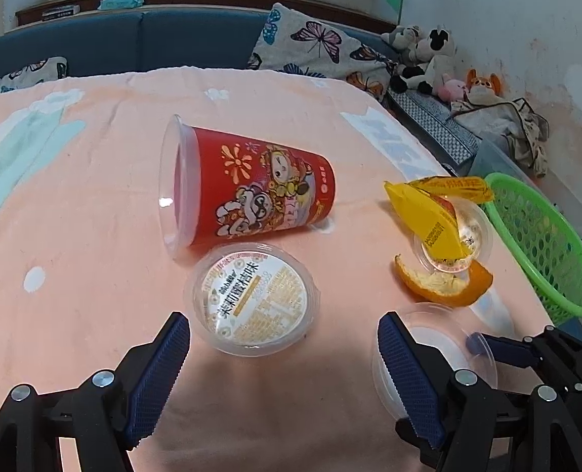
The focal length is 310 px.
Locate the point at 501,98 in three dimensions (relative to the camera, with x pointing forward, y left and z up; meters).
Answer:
(0.894, -0.798, 0.518)

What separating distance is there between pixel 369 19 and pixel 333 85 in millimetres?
1243

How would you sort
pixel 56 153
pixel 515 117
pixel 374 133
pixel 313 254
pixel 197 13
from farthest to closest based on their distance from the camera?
pixel 197 13 > pixel 515 117 > pixel 374 133 > pixel 56 153 > pixel 313 254

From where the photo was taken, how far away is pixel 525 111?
81.2 centimetres

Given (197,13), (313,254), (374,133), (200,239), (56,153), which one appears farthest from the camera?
(197,13)

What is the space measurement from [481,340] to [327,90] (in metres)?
0.47

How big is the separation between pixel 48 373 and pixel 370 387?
191 millimetres

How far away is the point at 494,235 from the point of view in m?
0.31

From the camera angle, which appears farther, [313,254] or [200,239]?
[313,254]

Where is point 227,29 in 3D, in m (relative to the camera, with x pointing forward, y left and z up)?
(0.991, 0.238, 0.799)

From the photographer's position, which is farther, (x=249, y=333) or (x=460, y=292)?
(x=460, y=292)

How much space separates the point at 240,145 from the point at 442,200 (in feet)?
0.54

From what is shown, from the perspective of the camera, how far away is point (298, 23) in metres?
0.99

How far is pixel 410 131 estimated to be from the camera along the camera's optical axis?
1.20 metres

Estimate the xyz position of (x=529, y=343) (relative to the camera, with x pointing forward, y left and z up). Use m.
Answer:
(0.161, -0.168, -0.075)

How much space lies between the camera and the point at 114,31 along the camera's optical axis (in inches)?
33.63

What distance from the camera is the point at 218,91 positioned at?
0.41m

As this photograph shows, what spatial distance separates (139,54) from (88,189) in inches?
41.52

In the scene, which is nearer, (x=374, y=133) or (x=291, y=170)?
(x=291, y=170)

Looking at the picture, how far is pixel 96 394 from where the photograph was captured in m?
0.06

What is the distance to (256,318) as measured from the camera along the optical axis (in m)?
0.15

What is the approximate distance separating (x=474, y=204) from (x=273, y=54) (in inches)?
41.49

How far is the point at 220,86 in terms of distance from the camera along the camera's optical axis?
43.1 cm
